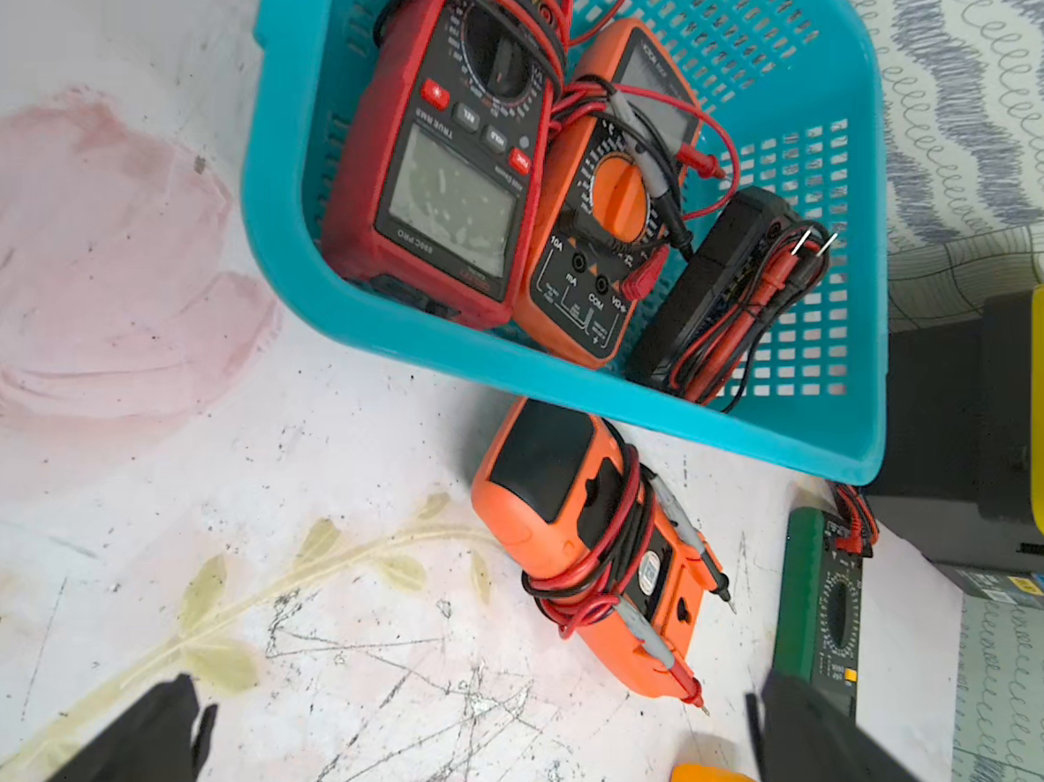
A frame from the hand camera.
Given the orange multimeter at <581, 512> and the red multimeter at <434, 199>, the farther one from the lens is the orange multimeter.
